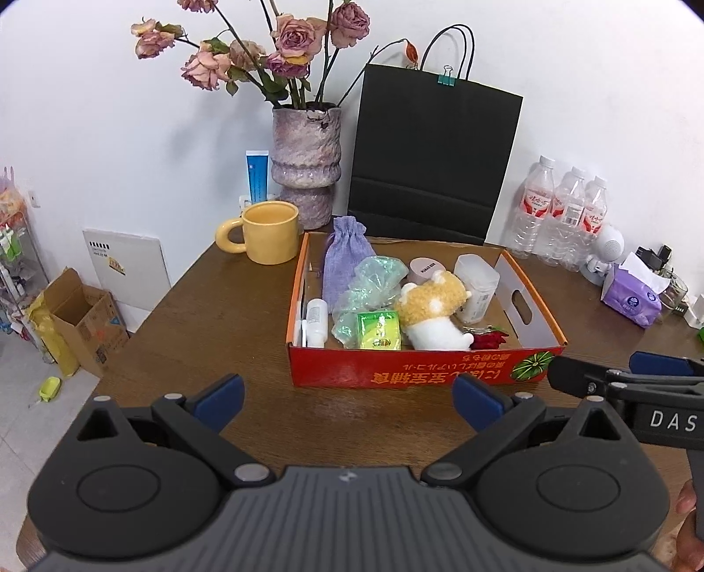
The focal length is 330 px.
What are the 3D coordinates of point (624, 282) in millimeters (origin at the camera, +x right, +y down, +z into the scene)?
(559, -28, 493)

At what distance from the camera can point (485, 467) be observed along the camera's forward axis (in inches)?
2.41

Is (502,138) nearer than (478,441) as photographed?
No

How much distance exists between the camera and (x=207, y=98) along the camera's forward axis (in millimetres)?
595

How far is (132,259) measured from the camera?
0.94 m

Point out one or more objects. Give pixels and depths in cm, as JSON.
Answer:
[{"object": "open carton", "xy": [84, 320], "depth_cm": 92.0}]

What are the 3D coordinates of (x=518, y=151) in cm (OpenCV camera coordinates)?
(34.0, -29.0, 55.1)

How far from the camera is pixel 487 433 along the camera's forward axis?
0.07 metres

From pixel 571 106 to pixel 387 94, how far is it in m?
0.38

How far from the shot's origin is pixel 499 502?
47 millimetres

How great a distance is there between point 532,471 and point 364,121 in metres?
0.53

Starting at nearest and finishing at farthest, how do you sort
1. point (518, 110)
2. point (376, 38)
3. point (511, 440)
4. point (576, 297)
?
point (511, 440) < point (518, 110) < point (376, 38) < point (576, 297)

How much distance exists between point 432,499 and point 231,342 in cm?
38.6

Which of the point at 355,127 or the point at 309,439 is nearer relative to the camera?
the point at 309,439

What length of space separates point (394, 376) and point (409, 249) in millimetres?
228

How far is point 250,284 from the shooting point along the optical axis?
0.49m

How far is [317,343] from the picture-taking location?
15.07 inches

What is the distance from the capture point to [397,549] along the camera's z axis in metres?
0.04
